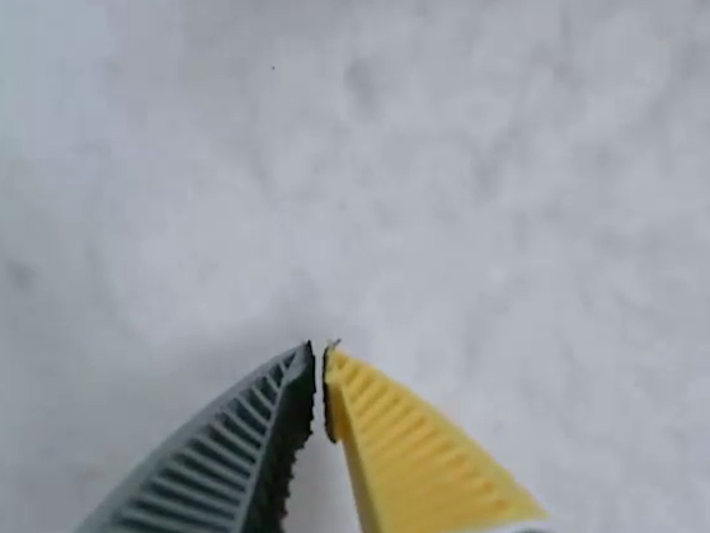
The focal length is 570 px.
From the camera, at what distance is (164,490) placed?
0.087m

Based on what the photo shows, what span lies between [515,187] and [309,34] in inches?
2.70

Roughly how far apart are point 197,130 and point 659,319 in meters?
0.126

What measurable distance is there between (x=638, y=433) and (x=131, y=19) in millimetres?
171

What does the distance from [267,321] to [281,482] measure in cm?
5.4

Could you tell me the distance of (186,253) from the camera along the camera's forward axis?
0.502 feet

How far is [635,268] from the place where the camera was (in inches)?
5.30

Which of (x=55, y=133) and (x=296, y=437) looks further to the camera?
(x=55, y=133)

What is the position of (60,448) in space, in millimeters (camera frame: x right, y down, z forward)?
(-78, 48, 153)

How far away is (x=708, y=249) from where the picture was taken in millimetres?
133

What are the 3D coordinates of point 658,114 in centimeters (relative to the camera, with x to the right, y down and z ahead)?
(7.3, -3.6, 13.8)

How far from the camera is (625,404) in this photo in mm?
131

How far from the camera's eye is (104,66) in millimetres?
164

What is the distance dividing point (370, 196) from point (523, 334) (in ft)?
0.166

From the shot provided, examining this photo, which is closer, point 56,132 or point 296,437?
point 296,437

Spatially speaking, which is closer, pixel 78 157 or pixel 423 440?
pixel 423 440

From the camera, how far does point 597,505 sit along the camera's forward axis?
129 mm

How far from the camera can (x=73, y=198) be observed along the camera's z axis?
0.161m

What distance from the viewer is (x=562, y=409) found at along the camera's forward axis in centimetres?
13.3

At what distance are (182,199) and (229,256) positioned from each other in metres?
0.021

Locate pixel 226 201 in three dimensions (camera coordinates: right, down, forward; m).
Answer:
(-0.034, -0.017, 0.153)
